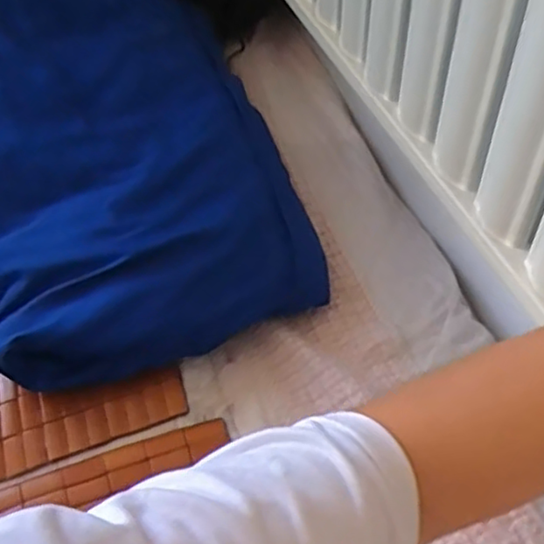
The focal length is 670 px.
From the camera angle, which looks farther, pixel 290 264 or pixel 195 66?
pixel 195 66

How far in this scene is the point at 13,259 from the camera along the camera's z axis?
0.765 m

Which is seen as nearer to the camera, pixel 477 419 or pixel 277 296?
pixel 477 419

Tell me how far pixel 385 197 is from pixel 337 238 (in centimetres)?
11.5

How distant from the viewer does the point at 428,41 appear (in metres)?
0.690

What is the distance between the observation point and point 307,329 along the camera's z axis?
779mm

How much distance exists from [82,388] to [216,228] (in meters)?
0.230

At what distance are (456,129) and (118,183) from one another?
38.3cm

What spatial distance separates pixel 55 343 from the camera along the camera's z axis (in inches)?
27.26

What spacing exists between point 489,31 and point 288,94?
1.711 ft

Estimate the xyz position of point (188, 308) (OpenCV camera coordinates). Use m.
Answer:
(-0.091, 0.039, 0.729)

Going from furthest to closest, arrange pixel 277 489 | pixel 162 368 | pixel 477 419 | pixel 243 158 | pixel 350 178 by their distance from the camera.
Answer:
pixel 350 178
pixel 243 158
pixel 162 368
pixel 477 419
pixel 277 489

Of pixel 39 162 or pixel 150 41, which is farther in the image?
pixel 150 41

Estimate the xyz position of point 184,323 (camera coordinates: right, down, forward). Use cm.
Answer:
(-9.6, 5.6, 73.4)

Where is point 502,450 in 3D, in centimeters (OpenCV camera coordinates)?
(10.6, 8.2, 32.2)

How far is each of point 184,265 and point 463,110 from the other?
12.88 inches

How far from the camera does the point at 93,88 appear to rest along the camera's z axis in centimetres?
85.4

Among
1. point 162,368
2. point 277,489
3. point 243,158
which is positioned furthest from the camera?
point 243,158

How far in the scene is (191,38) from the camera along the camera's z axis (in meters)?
0.904

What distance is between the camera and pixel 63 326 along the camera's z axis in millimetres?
694

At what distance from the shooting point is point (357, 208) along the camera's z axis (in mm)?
914

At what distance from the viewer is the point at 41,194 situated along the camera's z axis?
795mm

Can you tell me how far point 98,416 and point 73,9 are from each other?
0.578 metres
